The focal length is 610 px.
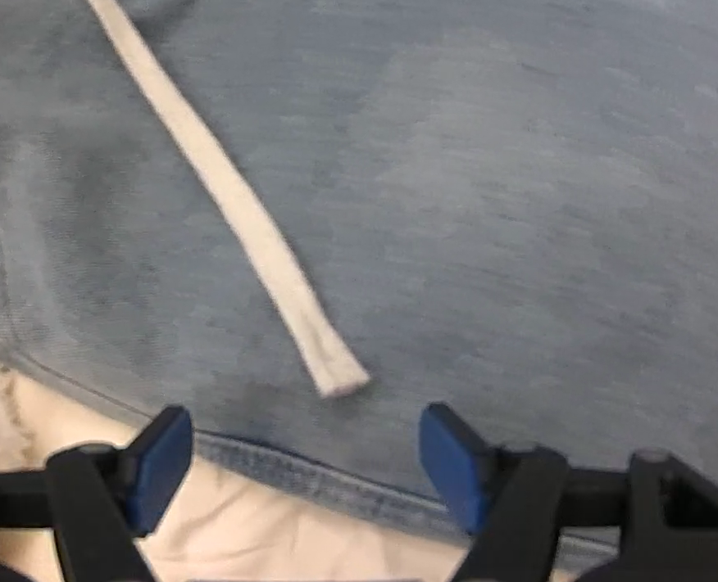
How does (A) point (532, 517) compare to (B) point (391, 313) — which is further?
(B) point (391, 313)

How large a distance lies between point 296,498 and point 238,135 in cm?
12.9

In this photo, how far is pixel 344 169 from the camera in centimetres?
19.9

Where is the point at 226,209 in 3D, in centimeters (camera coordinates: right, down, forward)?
(-4.5, -2.8, 20.2)

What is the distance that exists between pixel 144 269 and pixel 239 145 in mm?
56

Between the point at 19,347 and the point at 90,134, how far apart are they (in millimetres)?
86

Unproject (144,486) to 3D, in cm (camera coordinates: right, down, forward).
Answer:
(-3.6, 3.4, 9.5)

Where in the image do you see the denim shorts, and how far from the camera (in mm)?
(474, 125), 189 mm

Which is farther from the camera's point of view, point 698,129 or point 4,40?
point 4,40

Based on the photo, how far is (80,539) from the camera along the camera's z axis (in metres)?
0.07

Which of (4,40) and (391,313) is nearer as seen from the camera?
(391,313)

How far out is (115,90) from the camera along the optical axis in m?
0.22

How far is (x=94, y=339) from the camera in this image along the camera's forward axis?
18.9 centimetres

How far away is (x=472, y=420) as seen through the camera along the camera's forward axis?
0.18 metres

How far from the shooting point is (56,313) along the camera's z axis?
0.19m

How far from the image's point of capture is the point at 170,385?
18.8 centimetres

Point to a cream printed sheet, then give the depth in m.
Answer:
(278, 543), 0.195 m

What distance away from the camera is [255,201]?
0.20 meters

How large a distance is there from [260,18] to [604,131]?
13.1 cm
